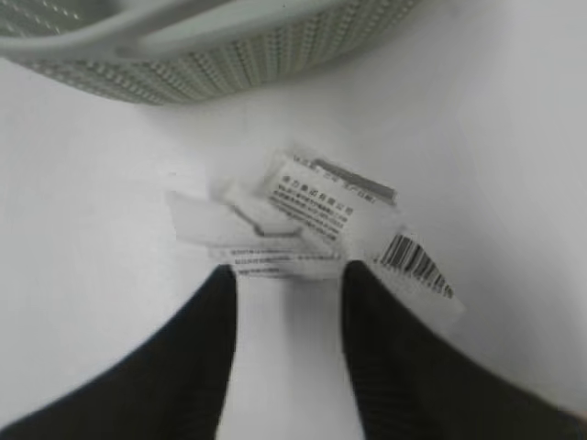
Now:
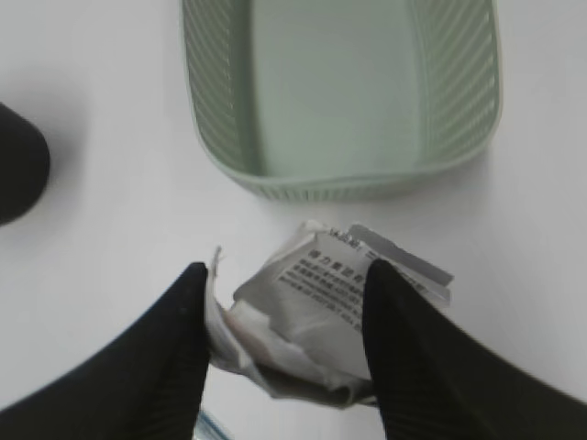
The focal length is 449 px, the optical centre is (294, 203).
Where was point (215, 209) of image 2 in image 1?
[70, 137]
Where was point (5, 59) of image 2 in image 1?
out of view
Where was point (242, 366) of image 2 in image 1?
moved
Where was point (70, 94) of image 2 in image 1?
out of view
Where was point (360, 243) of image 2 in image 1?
moved
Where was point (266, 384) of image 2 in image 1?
moved
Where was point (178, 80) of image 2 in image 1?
out of view
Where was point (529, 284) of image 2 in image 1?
out of view
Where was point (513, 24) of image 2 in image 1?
out of view
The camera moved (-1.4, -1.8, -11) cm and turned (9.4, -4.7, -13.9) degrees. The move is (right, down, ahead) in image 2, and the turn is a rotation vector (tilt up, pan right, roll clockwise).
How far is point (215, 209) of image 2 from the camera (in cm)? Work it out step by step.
Same point in image 1: (70, 137)
Lens distortion: small
With the camera's turn undone = (70, 137) rotated by (-9.4, 4.7, 13.9) degrees = (130, 167)
Parallax in x = 130 - 215 = -85 px
Pixels from centre = 130 - 294 = -164 px
Depth = (focal length * move right - pixels from centre * move ahead) / parallax = (449 * (-1.4) - (-164) * (-11)) / (-85) = (-628.6 - 1804) / (-85) = -2432.6 / (-85) = 28.6 cm
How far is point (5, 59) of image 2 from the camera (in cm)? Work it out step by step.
Same point in image 1: out of view, so can't triangulate
Depth by eye ≈ 31.4 cm
